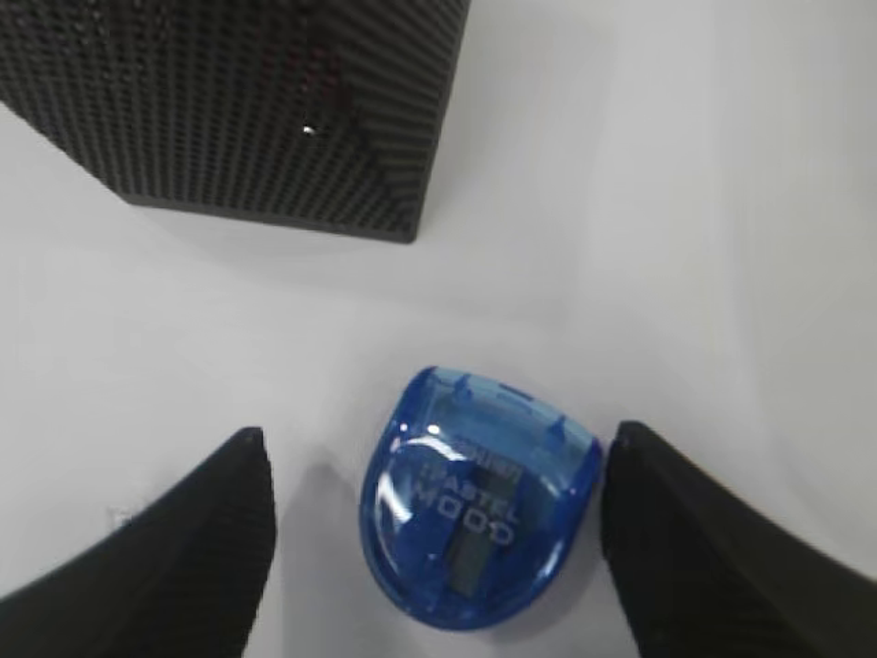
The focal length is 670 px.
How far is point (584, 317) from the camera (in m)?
0.136
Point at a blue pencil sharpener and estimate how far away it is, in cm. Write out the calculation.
Pixel: (480, 514)
Edge pixels: (422, 621), (517, 390)
Apparent size = sqrt((517 - 422)**2 + (621 - 390)**2) = 250 px
Physical size ~ 4.1 cm
Depth = focal length * physical size / apparent size = 670 * 4.1 / 250 = 11.0 cm
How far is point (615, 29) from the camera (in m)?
0.155
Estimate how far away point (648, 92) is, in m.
0.149
